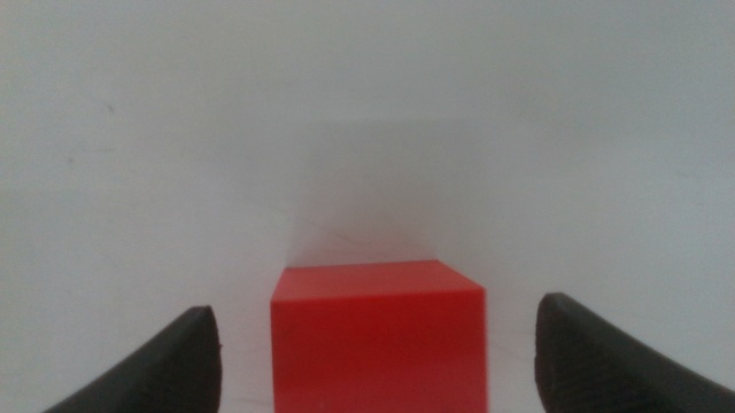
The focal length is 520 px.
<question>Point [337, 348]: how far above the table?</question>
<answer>It's 5.1 cm up.</answer>
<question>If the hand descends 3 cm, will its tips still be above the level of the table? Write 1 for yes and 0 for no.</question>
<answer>1</answer>
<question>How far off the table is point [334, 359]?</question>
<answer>It's 5.1 cm up.</answer>
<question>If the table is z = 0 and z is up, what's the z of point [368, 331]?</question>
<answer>It's 5.1 cm up.</answer>
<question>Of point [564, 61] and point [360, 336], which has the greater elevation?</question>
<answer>It's point [360, 336].</answer>
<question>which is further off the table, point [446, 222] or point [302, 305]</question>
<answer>It's point [302, 305].</answer>
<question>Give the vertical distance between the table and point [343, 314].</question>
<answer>Its height is 5.1 cm.</answer>
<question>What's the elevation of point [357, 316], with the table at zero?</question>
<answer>Its height is 5.1 cm.</answer>
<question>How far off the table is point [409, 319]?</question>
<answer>Its height is 5.0 cm.</answer>
